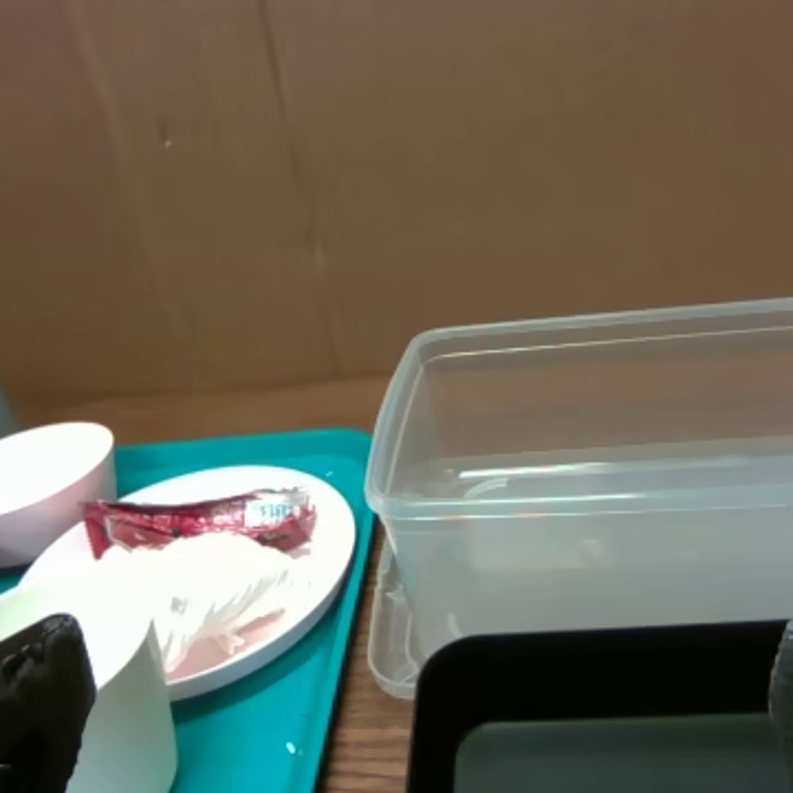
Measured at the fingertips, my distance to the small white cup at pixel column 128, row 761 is 0.215 m.
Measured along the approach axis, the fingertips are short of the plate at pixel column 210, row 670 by 0.168 m.
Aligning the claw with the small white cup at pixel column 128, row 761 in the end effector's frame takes 0.108 m left and 0.154 m down.
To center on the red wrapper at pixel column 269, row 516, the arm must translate left.
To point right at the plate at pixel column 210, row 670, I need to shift 0.099 m left and 0.176 m down.
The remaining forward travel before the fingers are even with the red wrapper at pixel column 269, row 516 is 0.286 m.
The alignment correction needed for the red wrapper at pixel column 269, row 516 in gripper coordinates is 0.096 m left and 0.173 m down.
